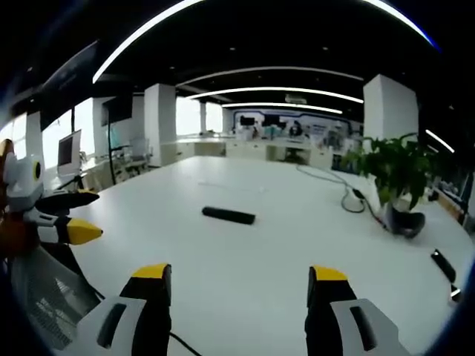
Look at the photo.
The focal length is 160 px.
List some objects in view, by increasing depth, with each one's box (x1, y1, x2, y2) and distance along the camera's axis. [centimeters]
1. black rectangular bar: [202, 207, 255, 225]; 42.3 cm
2. black power cable: [295, 165, 381, 224]; 75.7 cm
3. computer monitor: [102, 93, 133, 126]; 126.0 cm
4. office chair: [126, 138, 151, 177]; 280.3 cm
5. office chair: [284, 148, 307, 165]; 359.6 cm
6. computer monitor: [240, 116, 255, 126]; 472.7 cm
7. computer monitor: [262, 114, 281, 127]; 496.8 cm

